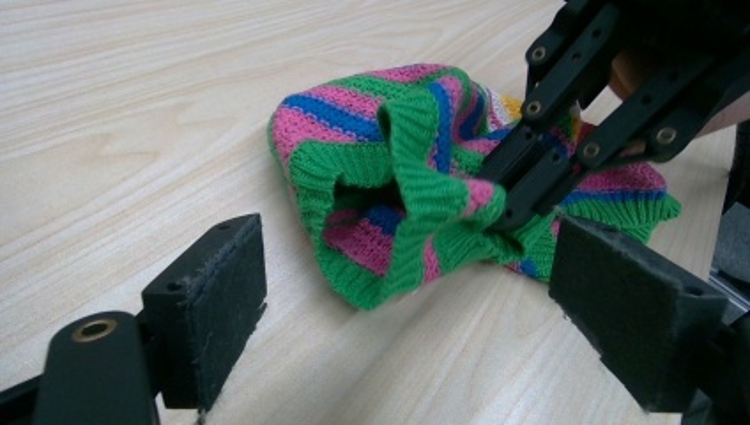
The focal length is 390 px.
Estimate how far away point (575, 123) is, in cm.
16.7
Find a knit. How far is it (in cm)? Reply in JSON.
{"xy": [375, 151], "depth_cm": 15.1}
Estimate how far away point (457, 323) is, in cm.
15.7
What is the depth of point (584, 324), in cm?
7.3
